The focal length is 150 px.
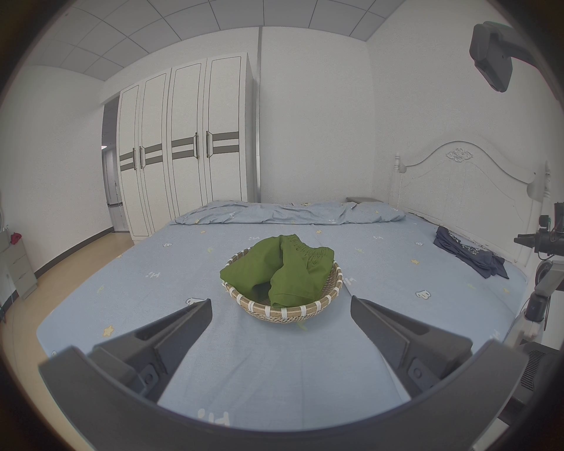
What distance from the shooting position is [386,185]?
1.58 metres

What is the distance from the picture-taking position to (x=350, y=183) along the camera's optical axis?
188.5cm

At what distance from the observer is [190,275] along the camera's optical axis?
1.366 feet

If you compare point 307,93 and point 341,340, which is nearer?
point 341,340

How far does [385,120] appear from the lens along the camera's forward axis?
4.543 ft

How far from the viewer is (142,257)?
1.605 ft

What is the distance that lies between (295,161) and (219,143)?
92.8cm

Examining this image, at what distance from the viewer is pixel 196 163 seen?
49.16 inches

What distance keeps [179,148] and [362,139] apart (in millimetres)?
2138

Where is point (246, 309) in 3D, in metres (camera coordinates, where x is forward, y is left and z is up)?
(0.239, 0.060, -0.143)

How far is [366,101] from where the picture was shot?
1.51 metres

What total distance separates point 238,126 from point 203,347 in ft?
4.85

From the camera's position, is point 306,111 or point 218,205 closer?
point 218,205

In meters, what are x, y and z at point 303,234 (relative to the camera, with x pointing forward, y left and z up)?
(0.742, -0.109, -0.039)

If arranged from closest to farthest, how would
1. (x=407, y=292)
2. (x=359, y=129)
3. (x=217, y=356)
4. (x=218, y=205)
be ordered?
(x=217, y=356) < (x=407, y=292) < (x=218, y=205) < (x=359, y=129)

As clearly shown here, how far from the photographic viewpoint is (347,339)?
0.23 meters

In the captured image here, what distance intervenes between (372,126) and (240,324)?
245.3 centimetres

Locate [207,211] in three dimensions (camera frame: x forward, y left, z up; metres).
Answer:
(0.983, 0.506, 0.100)

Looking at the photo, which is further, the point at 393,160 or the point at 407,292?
the point at 393,160

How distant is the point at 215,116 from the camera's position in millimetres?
1123

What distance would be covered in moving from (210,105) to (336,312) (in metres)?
1.69

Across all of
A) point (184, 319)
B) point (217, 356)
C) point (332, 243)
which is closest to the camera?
point (184, 319)

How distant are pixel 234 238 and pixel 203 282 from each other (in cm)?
31.1
